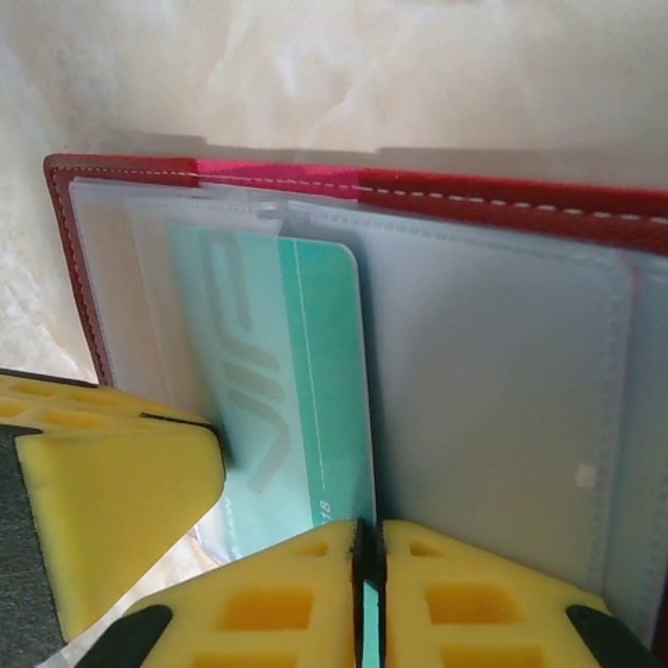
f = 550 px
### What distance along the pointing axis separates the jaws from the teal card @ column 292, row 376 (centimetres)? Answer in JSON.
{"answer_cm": 1.3}

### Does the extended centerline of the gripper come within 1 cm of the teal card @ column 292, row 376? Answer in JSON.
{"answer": false}

